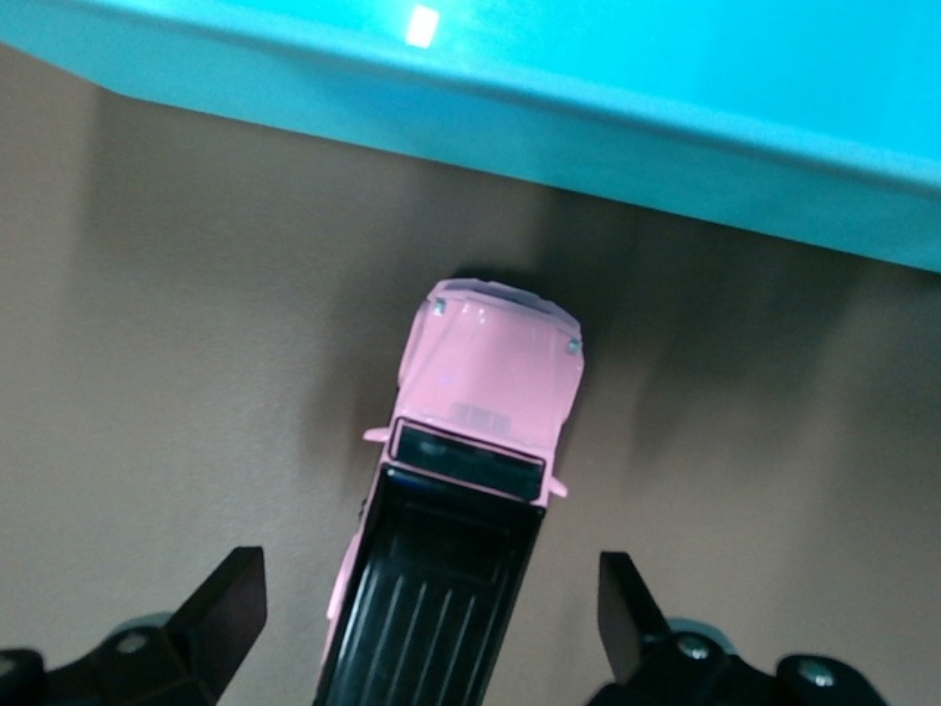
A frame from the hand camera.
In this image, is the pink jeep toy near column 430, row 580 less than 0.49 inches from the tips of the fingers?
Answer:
No.
